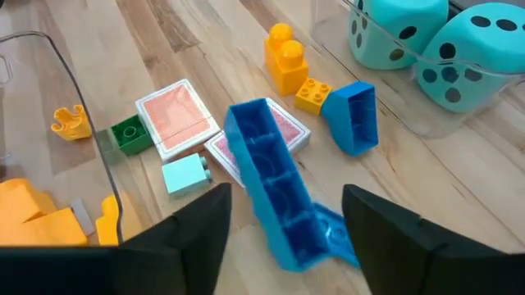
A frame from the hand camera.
Looking at this image, which object is closer to the gripper's fingertips: the pale cyan block near [185, 174] or the green brick near [127, 133]? Return JSON. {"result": "pale cyan block"}
Toward the long blue brick near [275, 185], does the smaller blue brick near [353, 114] need to move up or down in the image? Return JSON. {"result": "down"}
Relative position in the image: is the pale cyan block near [185, 174] right or left of the long blue brick near [275, 185]? Return JSON. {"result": "left"}
As pictured, are the gripper fingers to the right or the left of the smaller blue brick near [353, 114]? Return JSON. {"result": "left"}
